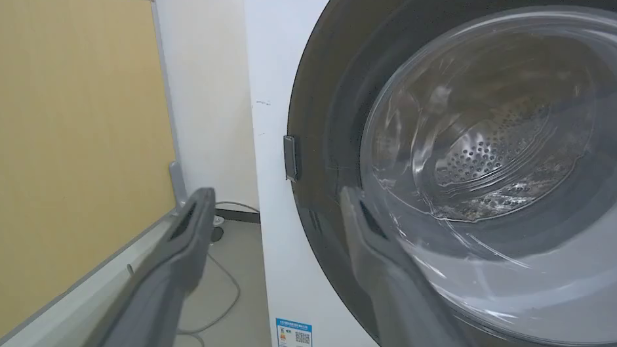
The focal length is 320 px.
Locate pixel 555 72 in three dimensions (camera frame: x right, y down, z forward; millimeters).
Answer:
(278, -115, 375)

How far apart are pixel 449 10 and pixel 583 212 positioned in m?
0.313

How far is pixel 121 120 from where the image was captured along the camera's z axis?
0.873m

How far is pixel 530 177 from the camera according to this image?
0.439 m

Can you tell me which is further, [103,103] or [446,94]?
[103,103]

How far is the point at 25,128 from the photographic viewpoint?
2.046 feet

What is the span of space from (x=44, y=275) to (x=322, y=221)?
0.710 m

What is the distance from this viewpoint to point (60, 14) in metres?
0.667

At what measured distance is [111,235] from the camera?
0.881 meters

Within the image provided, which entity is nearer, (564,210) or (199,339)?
(564,210)

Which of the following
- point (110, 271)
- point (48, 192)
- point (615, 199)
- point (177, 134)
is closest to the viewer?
point (615, 199)

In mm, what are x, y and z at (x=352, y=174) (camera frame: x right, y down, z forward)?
(58, 2, 448)

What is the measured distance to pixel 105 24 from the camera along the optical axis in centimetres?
78.7

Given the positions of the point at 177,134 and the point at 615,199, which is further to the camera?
the point at 177,134

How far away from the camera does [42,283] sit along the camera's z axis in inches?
27.32

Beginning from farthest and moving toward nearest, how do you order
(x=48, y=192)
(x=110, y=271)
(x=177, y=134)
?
(x=177, y=134)
(x=110, y=271)
(x=48, y=192)

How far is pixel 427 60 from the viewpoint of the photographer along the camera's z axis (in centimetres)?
38.3

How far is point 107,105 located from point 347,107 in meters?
0.731

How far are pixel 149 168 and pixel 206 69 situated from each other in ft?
1.211

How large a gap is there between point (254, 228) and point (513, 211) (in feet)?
2.878

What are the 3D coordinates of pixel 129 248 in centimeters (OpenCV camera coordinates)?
(-56.7, 23.7, 96.2)

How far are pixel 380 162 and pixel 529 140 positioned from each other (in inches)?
7.35

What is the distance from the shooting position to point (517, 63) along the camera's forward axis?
0.378 m
